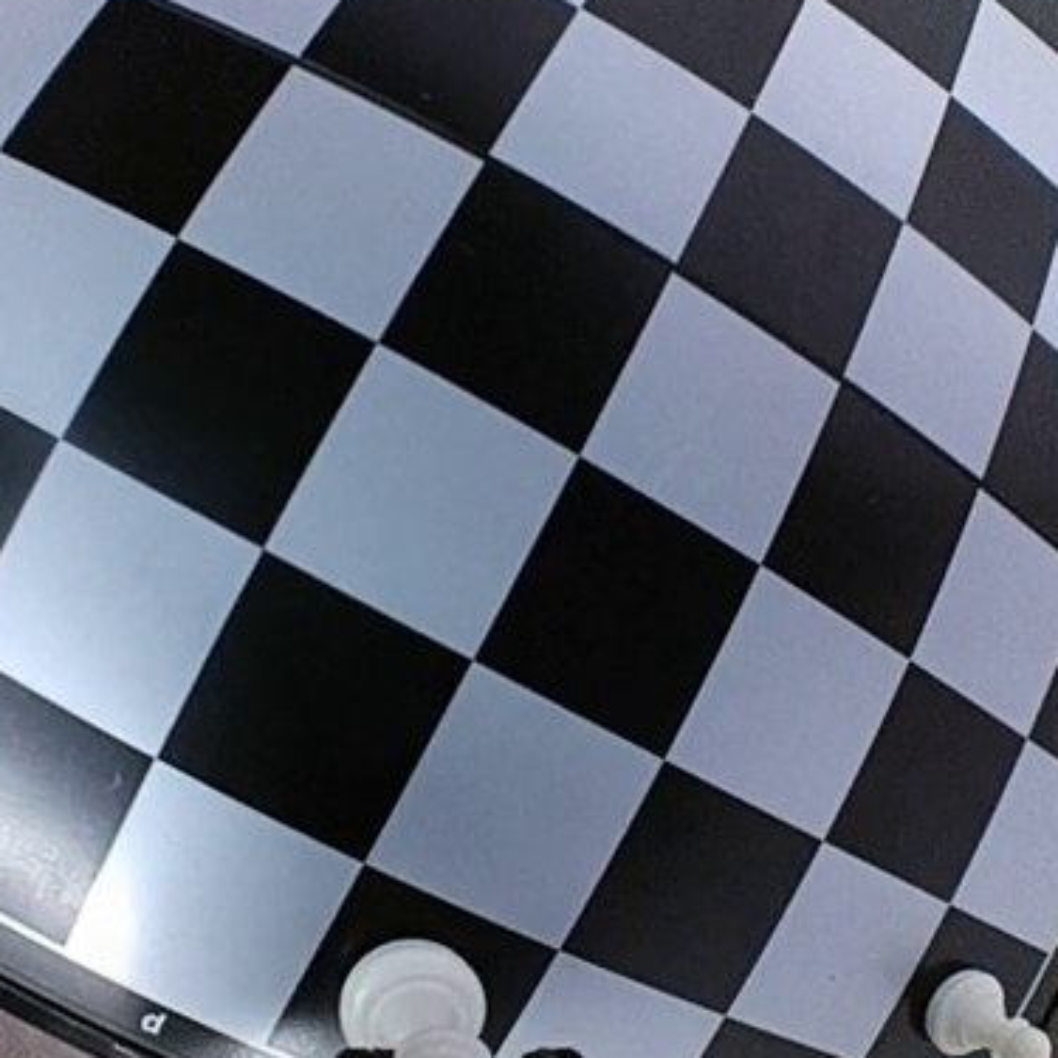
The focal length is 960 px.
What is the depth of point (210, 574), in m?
0.123
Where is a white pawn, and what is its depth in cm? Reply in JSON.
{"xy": [966, 1019], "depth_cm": 13.6}
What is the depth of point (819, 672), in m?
0.136
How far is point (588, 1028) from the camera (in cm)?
13.2
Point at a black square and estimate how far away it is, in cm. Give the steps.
Pixel: (224, 379)
Opposite edges: (163, 490), (272, 292)
Size in the image = sqrt((272 - 163)^2 + (490 - 292)^2) = 226 px
Real size ≈ 3.0 cm
Depth = focal length * real size / size in the image = 960 * 3.0 / 226 = 12.7 cm
